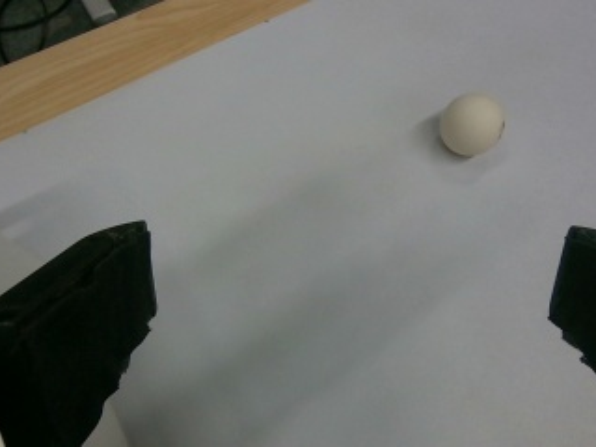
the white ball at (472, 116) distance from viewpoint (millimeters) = 249
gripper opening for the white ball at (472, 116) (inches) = 1.5
